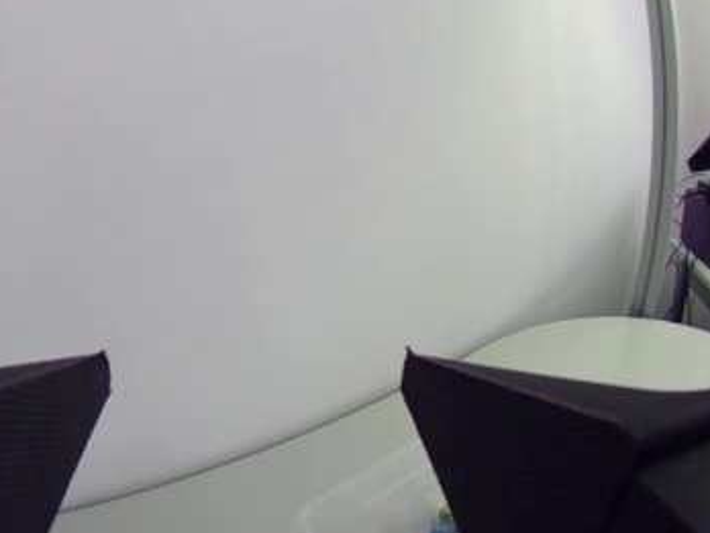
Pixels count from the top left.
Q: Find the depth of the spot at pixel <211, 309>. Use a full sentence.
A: The estimated depth of the spot at pixel <211, 309> from the camera is 60.8cm.
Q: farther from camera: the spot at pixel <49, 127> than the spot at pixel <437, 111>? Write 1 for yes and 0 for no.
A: 0
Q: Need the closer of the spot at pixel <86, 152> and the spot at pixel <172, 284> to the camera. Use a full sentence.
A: The nearer to the camera, of the spot at pixel <86, 152> and the spot at pixel <172, 284>, is the spot at pixel <86, 152>.
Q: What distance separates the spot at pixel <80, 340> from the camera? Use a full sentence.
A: The spot at pixel <80, 340> has a depth from the camera of 51.1cm.
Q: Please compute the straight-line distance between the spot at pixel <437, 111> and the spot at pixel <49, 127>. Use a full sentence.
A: The actual distance between the spot at pixel <437, 111> and the spot at pixel <49, 127> is close to 58.8cm.
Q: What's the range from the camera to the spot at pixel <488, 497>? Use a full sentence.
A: Along the camera's viewing axis, the spot at pixel <488, 497> is 7.4cm out.
